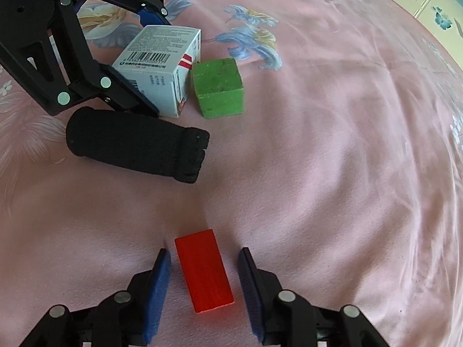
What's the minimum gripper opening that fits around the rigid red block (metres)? About 0.020 m
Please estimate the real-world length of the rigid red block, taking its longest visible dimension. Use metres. About 0.039 m
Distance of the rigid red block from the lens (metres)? About 0.102 m
